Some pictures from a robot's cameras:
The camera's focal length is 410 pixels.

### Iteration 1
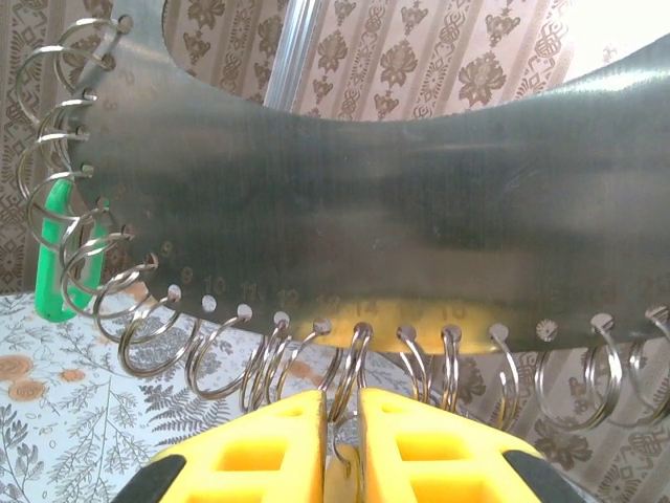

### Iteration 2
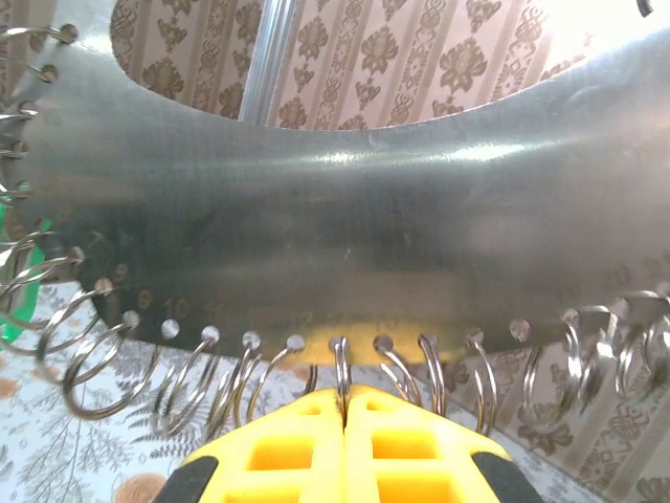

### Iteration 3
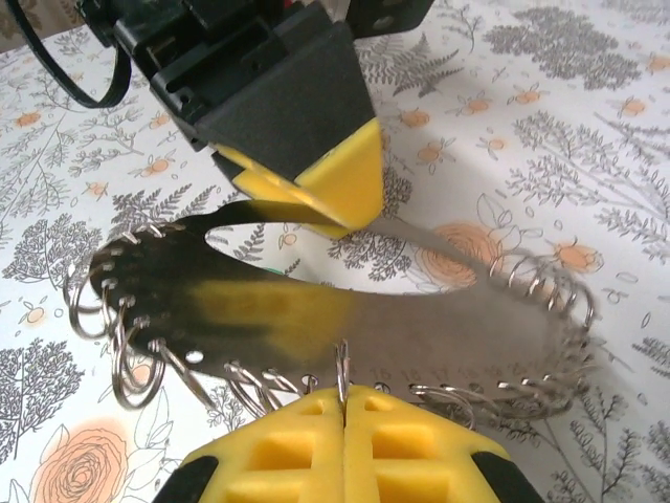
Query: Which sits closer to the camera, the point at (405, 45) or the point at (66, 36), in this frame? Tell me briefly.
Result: the point at (405, 45)
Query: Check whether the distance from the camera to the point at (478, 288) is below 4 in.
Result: No
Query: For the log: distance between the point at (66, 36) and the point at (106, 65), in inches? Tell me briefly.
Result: It comes to 4.5 in.
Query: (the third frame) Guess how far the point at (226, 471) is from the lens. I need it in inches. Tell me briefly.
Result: The camera is 2.3 in from the point at (226, 471).
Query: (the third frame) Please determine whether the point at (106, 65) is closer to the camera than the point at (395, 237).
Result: No
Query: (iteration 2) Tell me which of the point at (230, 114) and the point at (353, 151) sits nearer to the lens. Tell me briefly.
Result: The point at (353, 151).
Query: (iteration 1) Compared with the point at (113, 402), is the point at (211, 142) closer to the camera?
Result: Yes
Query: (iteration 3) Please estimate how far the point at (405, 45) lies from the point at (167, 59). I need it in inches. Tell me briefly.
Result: The distance is about 10.5 in.
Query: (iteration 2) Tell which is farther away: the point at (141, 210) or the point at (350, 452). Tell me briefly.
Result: the point at (141, 210)
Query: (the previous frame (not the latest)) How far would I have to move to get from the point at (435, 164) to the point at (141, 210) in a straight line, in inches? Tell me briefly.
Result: roughly 2.6 in
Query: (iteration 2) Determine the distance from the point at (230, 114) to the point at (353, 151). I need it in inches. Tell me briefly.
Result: I'd say 29.1 in.
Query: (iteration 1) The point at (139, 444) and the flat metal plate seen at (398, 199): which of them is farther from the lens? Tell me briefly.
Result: The point at (139, 444) lies farther out.
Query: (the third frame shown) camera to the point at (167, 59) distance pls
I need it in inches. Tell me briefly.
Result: Somewhere near 5.1 in.
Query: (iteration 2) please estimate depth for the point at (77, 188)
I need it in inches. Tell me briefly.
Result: That's 3.7 in.
